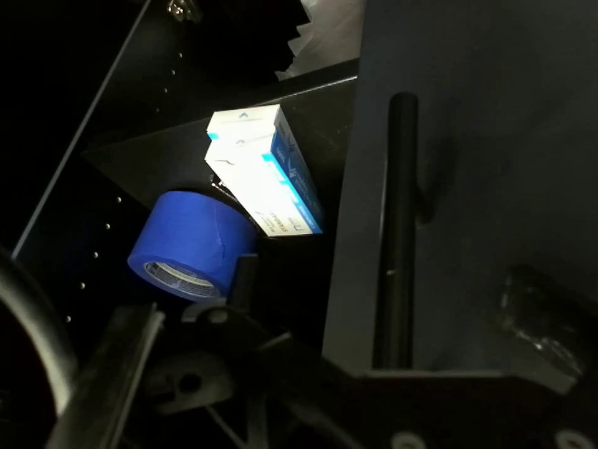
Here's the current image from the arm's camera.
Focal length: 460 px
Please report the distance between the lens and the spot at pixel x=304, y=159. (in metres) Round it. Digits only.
0.38

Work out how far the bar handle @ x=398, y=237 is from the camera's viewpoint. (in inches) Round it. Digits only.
6

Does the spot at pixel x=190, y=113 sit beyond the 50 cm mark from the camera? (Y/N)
N.

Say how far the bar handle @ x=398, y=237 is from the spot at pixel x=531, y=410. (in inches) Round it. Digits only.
3

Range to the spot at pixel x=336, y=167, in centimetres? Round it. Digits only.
37

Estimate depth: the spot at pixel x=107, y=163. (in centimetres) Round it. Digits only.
46

